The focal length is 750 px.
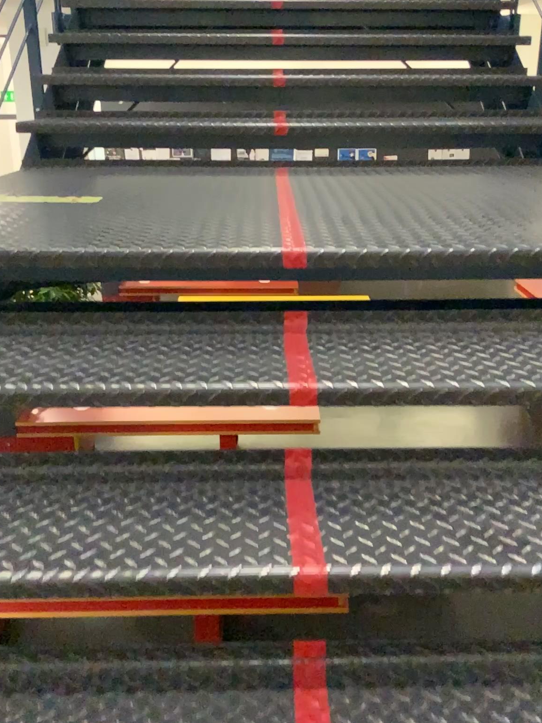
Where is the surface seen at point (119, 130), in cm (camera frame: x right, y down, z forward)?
(-60, -91, 296)

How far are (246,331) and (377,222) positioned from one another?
1.69ft

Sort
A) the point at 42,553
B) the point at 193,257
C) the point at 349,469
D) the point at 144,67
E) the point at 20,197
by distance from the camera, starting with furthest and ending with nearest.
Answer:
the point at 144,67 > the point at 20,197 > the point at 193,257 > the point at 349,469 > the point at 42,553

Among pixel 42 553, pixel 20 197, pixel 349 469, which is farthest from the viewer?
pixel 20 197

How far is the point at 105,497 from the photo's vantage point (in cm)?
127

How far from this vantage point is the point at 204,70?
131 inches

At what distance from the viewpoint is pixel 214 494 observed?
1280mm

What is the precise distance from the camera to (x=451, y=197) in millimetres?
2100

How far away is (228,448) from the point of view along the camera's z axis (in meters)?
1.36

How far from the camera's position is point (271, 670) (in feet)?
3.75

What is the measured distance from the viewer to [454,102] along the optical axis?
123 inches

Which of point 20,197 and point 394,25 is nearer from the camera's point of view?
point 20,197

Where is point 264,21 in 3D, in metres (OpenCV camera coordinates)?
(-0.03, -1.65, 3.60)

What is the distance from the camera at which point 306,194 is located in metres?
2.15

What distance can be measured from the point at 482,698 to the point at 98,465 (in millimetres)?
728

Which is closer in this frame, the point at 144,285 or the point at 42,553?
the point at 42,553

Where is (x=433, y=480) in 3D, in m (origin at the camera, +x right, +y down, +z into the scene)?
(0.28, 0.21, 1.31)

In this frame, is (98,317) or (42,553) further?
(98,317)

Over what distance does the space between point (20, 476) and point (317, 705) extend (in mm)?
633

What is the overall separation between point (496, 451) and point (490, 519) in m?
0.20

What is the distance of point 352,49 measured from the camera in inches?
136

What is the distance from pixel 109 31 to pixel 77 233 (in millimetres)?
2168

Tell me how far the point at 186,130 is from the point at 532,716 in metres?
2.43
